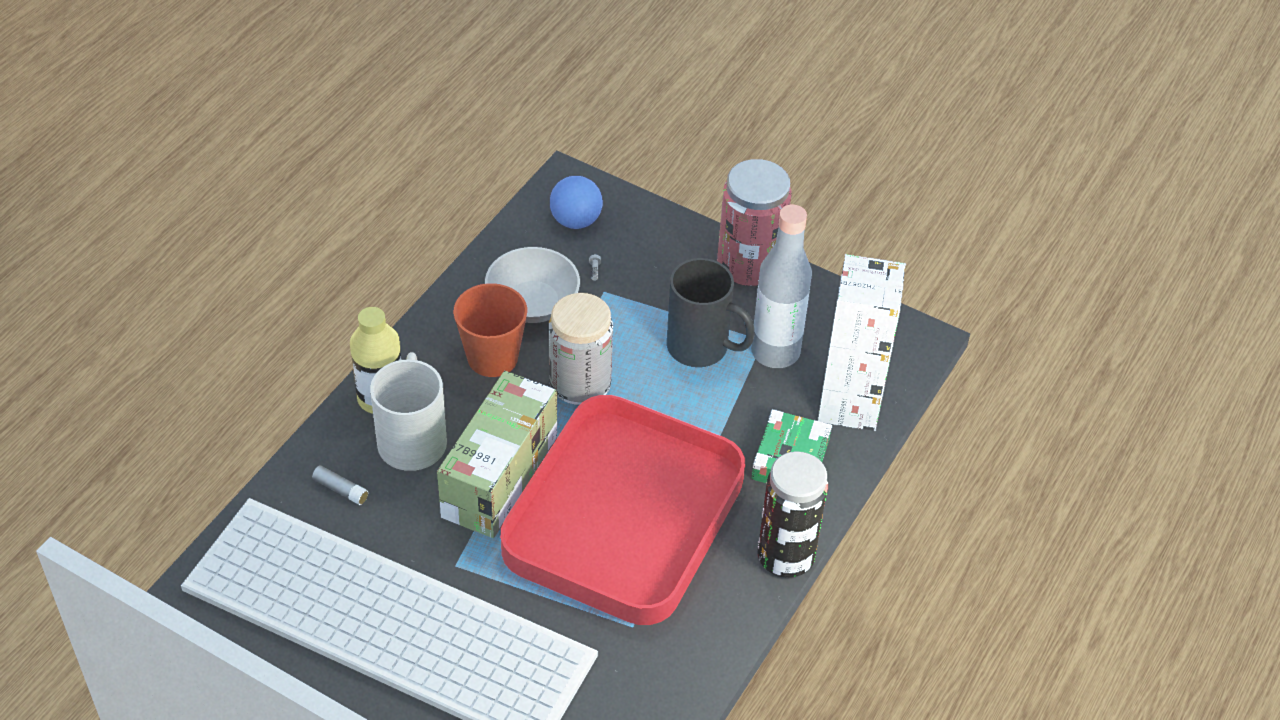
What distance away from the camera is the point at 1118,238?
342.7 centimetres

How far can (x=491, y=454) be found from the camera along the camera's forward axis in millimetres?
2040

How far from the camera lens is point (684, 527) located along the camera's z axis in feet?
6.847

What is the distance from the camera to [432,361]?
2237 millimetres

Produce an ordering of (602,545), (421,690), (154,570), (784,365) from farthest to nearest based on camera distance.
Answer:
(154,570)
(784,365)
(602,545)
(421,690)

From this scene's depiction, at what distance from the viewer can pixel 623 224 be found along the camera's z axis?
2393 millimetres

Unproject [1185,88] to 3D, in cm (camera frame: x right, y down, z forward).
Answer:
(107.6, -53.6, 370.1)

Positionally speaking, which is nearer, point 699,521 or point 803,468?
point 803,468

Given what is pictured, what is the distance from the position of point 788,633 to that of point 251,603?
1.091 m

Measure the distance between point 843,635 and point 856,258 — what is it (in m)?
0.953

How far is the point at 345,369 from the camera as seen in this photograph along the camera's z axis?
3173 millimetres

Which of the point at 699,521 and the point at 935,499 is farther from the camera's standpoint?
the point at 935,499

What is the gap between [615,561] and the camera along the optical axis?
6.742 feet

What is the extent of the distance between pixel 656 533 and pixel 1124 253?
162.4 cm

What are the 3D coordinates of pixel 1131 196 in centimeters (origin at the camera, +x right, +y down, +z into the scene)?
(91.7, -30.5, 349.9)

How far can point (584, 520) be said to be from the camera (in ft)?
6.855

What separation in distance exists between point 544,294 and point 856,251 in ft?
3.936
